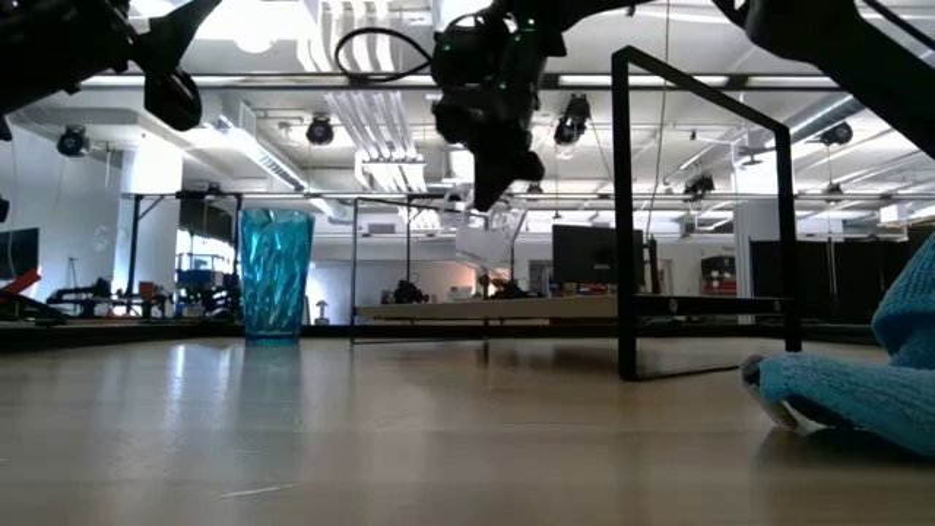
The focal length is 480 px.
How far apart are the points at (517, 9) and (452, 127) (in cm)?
14.6
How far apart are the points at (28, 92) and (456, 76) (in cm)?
39.8
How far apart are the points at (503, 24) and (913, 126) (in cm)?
40.0
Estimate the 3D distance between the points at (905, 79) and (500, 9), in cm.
37.7
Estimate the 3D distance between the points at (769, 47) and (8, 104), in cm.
68.7
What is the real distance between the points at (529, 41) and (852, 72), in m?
0.302
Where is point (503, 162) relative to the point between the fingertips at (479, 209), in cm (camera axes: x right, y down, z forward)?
2.4, -4.7, -2.2
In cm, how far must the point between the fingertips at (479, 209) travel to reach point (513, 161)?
6.7
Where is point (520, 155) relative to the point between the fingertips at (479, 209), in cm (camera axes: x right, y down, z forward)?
5.0, -6.9, 3.8
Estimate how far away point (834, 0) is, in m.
0.413
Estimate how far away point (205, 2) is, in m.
0.401
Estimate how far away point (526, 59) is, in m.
0.525
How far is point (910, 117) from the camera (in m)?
0.403
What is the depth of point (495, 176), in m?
0.514
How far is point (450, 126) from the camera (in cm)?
55.6
